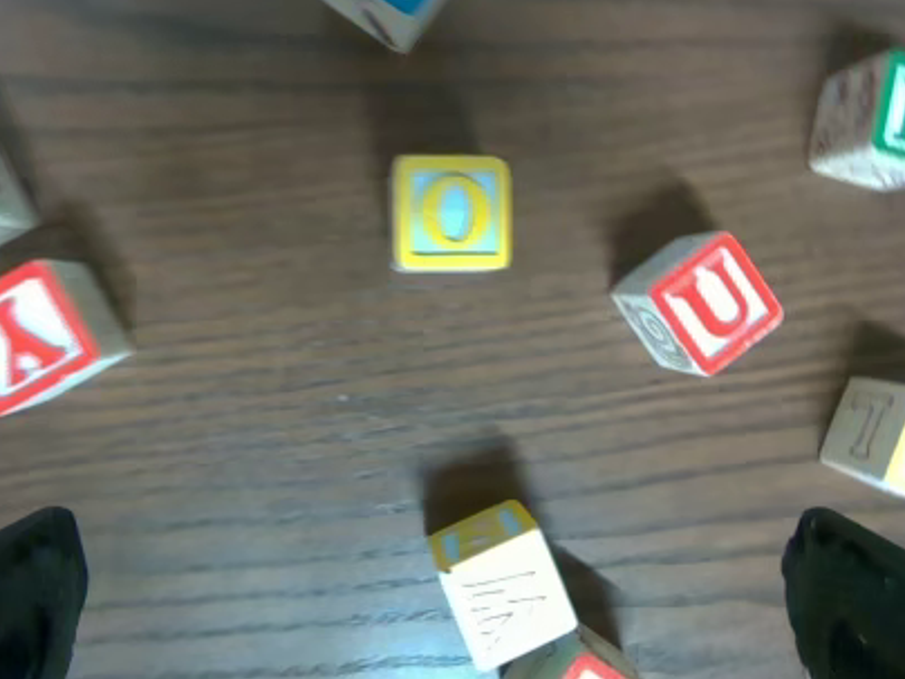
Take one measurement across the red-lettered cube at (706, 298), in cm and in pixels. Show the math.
Physical span ≈ 3.7 cm
Endpoints: (646, 343), (752, 265)
Apparent span = √((752 - 646)² + (343 - 265)²) = 132 px
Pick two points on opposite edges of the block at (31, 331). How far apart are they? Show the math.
Physical span ≈ 3.1 cm
Endpoints: (2, 278), (63, 390)
Apparent span = √((63 - 2)² + (390 - 278)²) = 128 px
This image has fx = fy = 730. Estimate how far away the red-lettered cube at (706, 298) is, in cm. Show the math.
Depth = focal length · physical span / apparent span = 730 · 3.7 / 132 = 20.5 cm
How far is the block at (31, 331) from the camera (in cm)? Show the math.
Depth = focal length · physical span / apparent span = 730 · 3.1 / 128 = 17.7 cm
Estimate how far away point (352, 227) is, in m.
0.219
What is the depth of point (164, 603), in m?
0.212
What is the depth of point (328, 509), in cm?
21.8
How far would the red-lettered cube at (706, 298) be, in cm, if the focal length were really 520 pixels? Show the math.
Depth = focal length · physical span / apparent span = 520 · 3.7 / 132 = 14.6 cm
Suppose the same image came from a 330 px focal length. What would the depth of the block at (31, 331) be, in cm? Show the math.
Depth = focal length · physical span / apparent span = 330 · 3.1 / 128 = 8.0 cm
